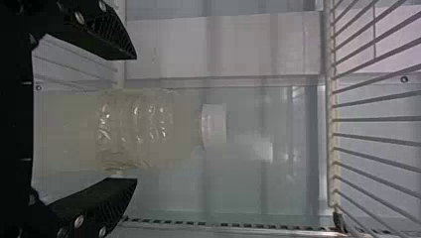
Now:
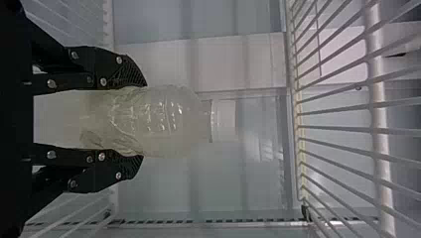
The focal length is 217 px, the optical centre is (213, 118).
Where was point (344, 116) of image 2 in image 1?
[385, 112]
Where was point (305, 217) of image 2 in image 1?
[338, 227]
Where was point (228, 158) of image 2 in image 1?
[248, 154]
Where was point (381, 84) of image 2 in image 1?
out of view
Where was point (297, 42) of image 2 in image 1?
[337, 22]
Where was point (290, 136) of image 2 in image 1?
[321, 132]
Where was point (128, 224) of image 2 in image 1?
[132, 222]
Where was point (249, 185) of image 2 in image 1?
[270, 186]
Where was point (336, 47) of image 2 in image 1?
[384, 28]
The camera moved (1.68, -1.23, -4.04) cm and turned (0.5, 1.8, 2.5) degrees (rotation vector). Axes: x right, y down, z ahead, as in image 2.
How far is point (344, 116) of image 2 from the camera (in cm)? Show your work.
Same point in image 1: (385, 112)
Lens distortion: small
With the camera's turn undone = (385, 112) rotated by (-0.5, -1.8, -2.5) degrees = (374, 107)
Disparity in x = 374 - 344 = 30 px
Pixels from centre = 374 - 213 = 161 px
Depth = (focal length * move right - pixels from centre * move ahead) / disparity = (217 * 1.68 - 161 * (-4.04)) / 30 = (364.56 - (-650.44)) / 30 = 1015 / 30 = 33.8 cm
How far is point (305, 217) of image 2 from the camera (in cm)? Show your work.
Same point in image 1: (338, 227)
Lens distortion: small
With the camera's turn undone = (338, 227) rotated by (-0.5, -1.8, -2.5) degrees = (334, 222)
Disparity in x = 334 - 305 = 29 px
Pixels from centre = 334 - 213 = 121 px
Depth = (focal length * move right - pixels from centre * move ahead) / disparity = (217 * 1.68 - 121 * (-4.04)) / 29 = (364.56 - (-488.84)) / 29 = 853.4 / 29 = 29.4 cm
